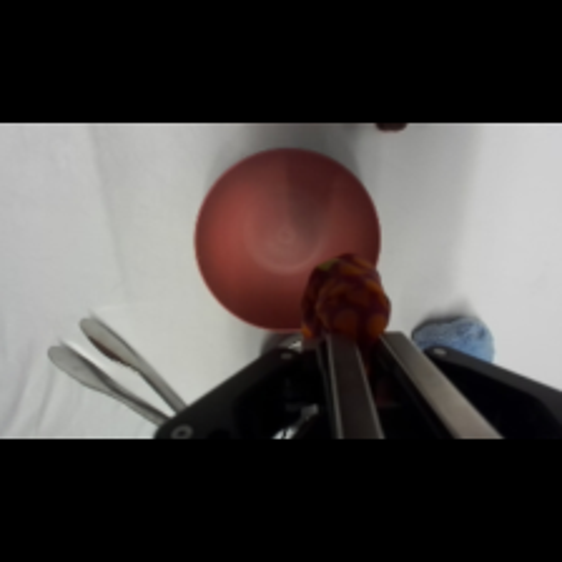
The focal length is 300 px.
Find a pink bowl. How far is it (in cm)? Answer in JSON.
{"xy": [274, 217], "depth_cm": 32.8}
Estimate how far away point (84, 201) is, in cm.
32.5
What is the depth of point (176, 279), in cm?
35.5
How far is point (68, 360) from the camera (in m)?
0.375
